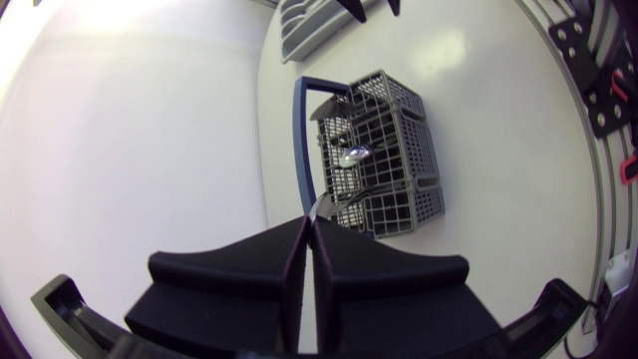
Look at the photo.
Depth to the spot at pixel <425, 192>, please. I need it in mm.
around 272 mm

What's the depth to the spot at pixel <453, 19> in mm?
around 278 mm

Compute the depth of the spot at pixel <402, 57> in camera coordinates. I need it in mm.
around 373 mm

Tell me by how much the spot at pixel <253, 38> is farther from the camera than the spot at pixel <368, 50>. I need it in mm.
around 559 mm

